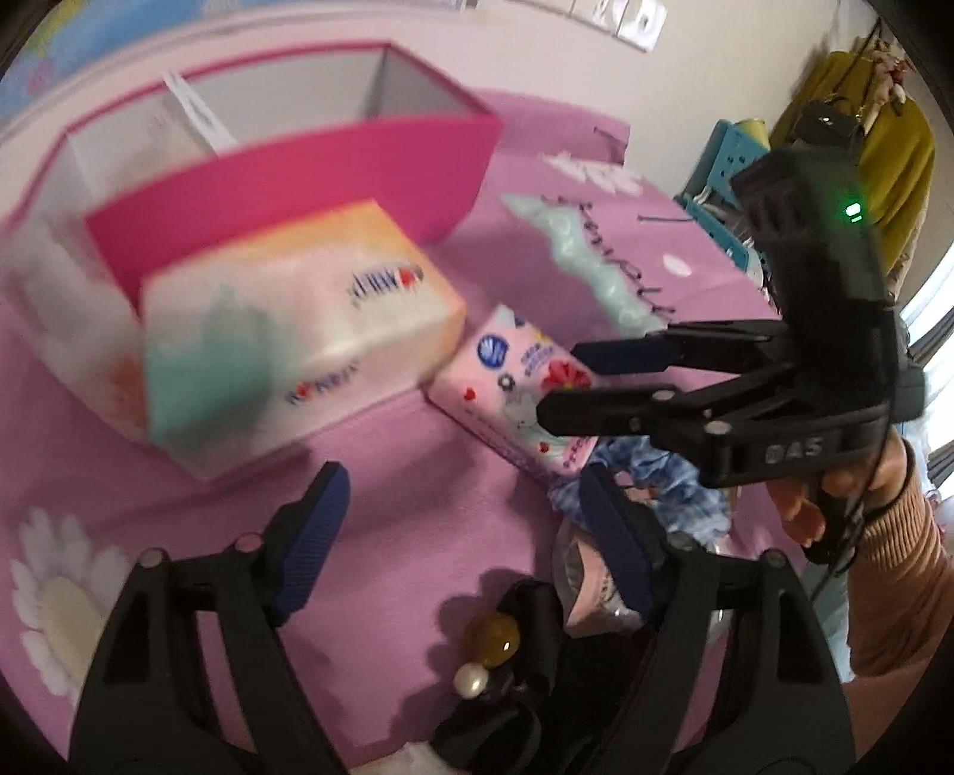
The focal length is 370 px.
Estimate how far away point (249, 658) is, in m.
0.040
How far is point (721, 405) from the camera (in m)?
0.104
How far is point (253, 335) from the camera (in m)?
0.105
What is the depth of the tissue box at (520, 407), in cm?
16.7
